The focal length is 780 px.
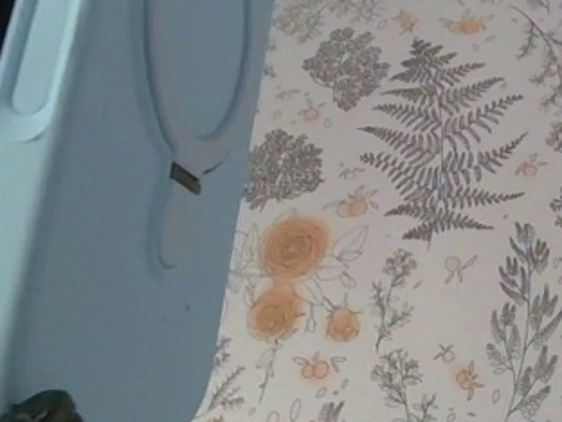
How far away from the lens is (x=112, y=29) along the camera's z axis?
113 millimetres

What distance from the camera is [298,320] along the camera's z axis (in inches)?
16.46

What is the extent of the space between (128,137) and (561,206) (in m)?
0.337

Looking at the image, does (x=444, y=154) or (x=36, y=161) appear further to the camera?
(x=444, y=154)

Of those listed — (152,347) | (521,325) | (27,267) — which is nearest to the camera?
(27,267)

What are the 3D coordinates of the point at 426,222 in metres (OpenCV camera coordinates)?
(0.082, 0.007, 0.427)

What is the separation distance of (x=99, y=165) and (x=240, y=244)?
1.125 ft

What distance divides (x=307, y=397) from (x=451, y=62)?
0.231 m

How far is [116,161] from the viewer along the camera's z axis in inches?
4.62

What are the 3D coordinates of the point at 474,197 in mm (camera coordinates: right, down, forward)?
(110, -7, 427)

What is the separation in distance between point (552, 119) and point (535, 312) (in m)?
0.126

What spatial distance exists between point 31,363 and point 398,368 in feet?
0.988

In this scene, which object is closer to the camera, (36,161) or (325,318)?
(36,161)

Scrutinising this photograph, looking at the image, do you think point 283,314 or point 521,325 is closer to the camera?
point 521,325

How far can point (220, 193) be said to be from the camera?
0.158 m

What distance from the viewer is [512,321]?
38.0 centimetres

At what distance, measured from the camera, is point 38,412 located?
0.310 ft

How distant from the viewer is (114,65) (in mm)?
114

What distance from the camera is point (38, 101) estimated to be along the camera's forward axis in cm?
10.7

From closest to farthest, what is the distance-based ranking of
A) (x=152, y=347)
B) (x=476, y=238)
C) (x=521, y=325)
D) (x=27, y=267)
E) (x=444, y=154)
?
(x=27, y=267) < (x=152, y=347) < (x=521, y=325) < (x=476, y=238) < (x=444, y=154)

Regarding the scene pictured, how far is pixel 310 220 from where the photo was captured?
1.481 ft

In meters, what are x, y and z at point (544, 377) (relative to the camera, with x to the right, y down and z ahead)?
(0.126, 0.080, 0.360)

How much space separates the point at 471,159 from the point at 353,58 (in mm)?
119
